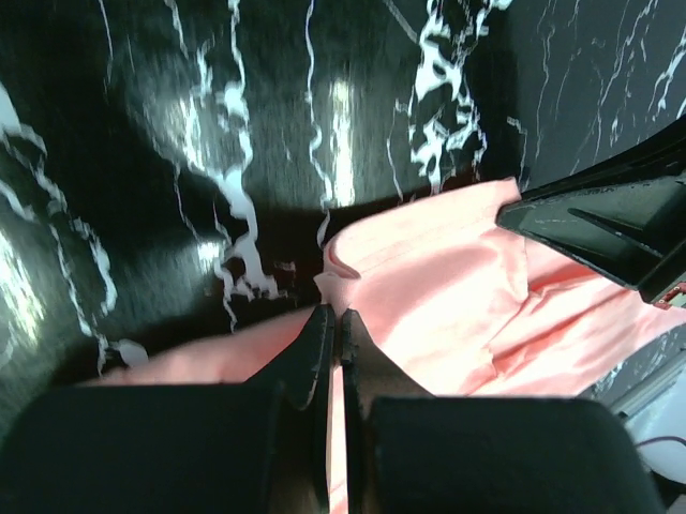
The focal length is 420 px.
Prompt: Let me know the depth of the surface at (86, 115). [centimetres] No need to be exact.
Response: 12

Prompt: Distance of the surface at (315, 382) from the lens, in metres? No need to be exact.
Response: 0.08

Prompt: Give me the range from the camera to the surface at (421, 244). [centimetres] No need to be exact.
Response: 21

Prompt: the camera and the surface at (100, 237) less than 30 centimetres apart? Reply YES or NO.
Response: YES

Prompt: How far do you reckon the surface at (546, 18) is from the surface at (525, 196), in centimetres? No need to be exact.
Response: 9

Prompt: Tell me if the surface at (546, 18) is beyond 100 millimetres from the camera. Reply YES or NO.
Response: YES

